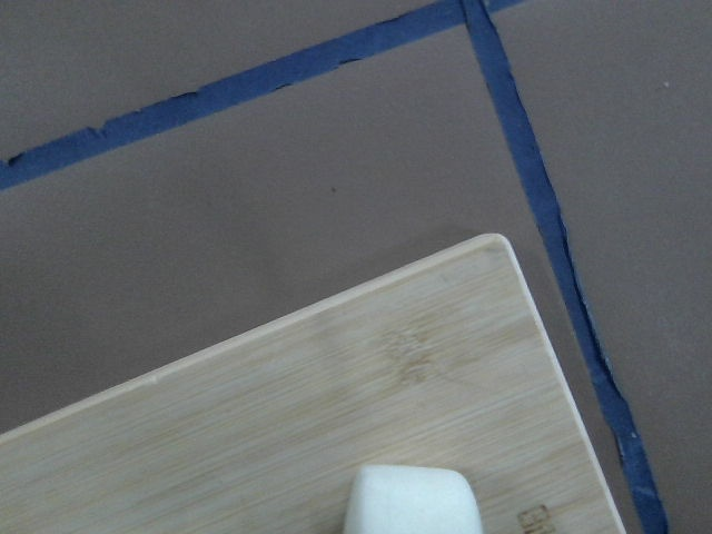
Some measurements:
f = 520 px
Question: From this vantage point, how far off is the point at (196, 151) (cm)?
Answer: 17.6 centimetres

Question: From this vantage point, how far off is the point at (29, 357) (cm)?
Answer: 17.5 centimetres

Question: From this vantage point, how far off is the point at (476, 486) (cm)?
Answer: 16.4 centimetres

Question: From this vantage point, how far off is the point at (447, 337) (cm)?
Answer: 16.4 centimetres

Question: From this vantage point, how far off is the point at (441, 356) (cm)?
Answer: 16.4 centimetres

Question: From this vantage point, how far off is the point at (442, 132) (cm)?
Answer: 17.8 centimetres

